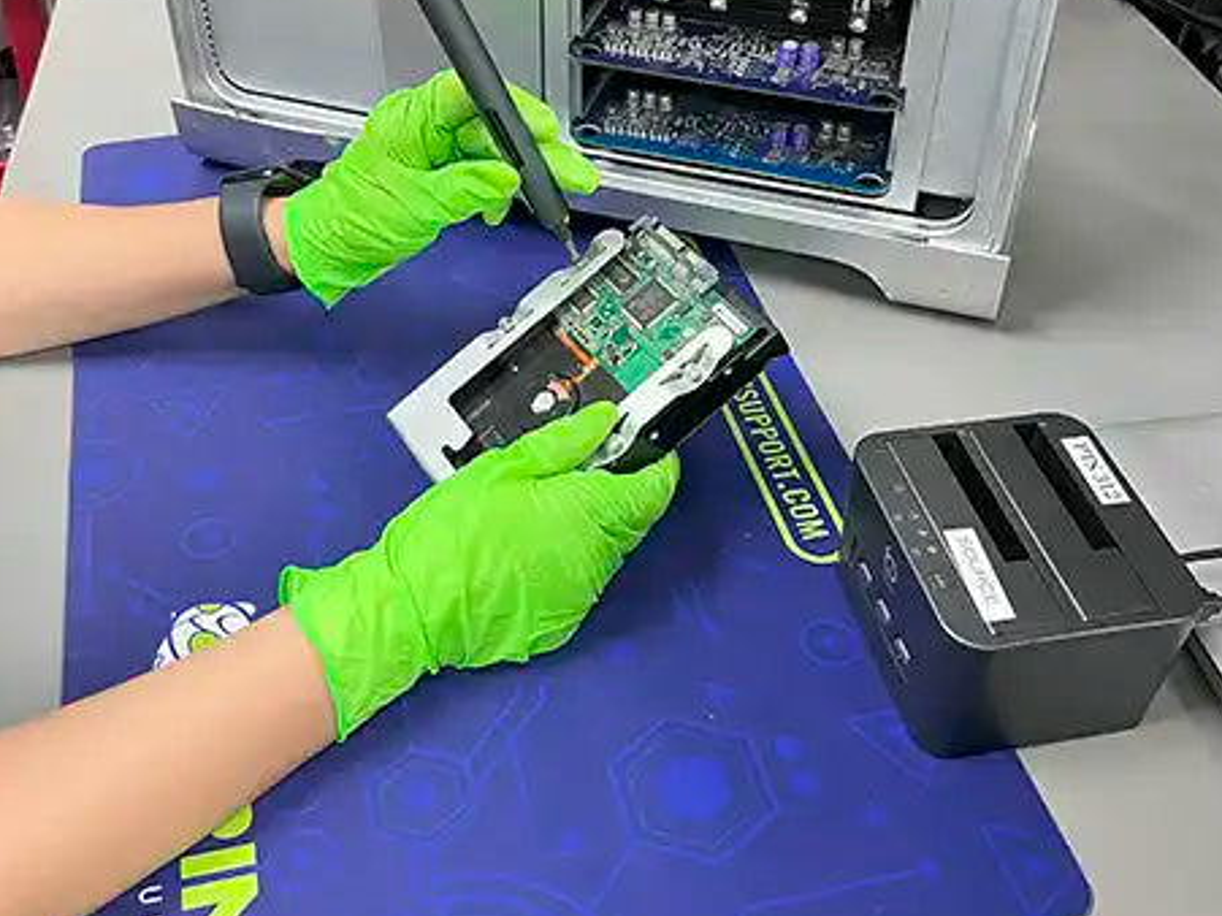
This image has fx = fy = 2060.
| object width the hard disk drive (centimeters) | 8.6 |
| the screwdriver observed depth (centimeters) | 83.5 |
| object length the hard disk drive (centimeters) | 15.3 |
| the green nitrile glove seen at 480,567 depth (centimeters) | 74.4 |
